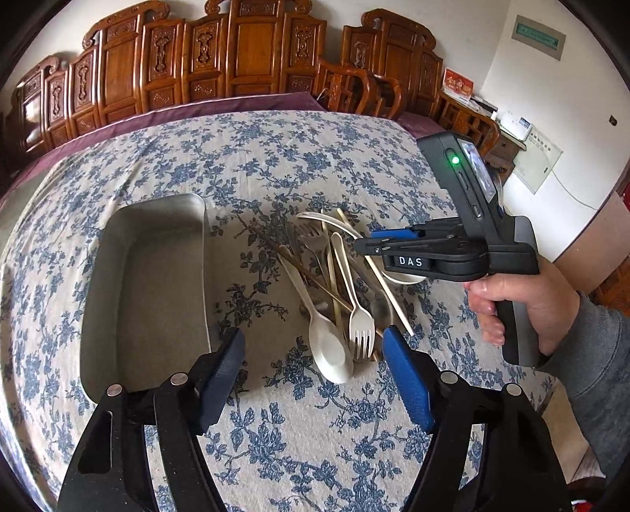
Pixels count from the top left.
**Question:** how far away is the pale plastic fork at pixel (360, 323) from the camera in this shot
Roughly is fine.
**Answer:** 21 centimetres

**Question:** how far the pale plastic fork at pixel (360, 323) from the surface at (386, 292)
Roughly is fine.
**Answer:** 5 centimetres

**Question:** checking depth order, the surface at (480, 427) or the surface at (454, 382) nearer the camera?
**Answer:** The surface at (454, 382)

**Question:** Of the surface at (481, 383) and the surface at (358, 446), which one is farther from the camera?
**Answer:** The surface at (481, 383)

